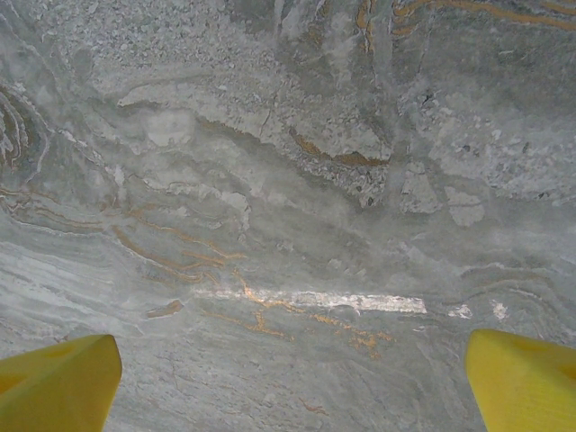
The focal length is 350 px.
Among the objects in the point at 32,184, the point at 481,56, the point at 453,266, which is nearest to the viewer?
the point at 481,56

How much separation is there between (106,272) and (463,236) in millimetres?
172

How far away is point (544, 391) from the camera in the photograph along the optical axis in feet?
0.220

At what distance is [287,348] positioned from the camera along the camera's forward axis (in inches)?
6.58

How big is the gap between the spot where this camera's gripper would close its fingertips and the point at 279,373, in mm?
90

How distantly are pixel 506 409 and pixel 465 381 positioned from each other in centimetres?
7.8

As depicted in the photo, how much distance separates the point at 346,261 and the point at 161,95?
106 mm

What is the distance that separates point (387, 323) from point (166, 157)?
121 mm

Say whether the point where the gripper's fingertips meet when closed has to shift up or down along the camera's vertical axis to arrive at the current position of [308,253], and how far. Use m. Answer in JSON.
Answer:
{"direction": "up", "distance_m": 0.020}

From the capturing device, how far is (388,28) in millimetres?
121

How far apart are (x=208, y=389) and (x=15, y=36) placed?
19.7cm

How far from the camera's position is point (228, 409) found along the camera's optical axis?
0.188m

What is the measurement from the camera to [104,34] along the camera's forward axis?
150 mm

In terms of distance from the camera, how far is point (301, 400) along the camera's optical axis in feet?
0.568

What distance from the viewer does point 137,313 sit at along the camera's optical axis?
18.7cm

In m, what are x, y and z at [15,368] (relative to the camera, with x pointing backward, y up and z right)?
(-0.073, -0.032, -0.057)

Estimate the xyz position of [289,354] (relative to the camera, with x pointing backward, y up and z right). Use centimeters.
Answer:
(-16.8, -6.6, 0.0)

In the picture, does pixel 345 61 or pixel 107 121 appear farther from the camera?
pixel 107 121

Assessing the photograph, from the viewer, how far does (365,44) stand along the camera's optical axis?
124mm

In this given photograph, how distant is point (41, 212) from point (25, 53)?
0.078 m

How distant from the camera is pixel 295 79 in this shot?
134 millimetres

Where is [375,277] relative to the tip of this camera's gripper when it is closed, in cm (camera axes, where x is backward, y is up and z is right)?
(-5.3, 1.0, 3.5)

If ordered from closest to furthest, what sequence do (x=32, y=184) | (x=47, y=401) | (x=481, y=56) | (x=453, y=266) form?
(x=47, y=401) → (x=481, y=56) → (x=453, y=266) → (x=32, y=184)

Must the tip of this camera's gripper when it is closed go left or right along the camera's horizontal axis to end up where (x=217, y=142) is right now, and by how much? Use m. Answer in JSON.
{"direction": "left", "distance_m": 0.032}

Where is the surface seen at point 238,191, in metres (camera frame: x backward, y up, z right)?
(-0.152, 0.011, -0.022)

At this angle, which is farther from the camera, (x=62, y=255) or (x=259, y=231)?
(x=62, y=255)

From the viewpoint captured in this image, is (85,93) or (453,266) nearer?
(453,266)
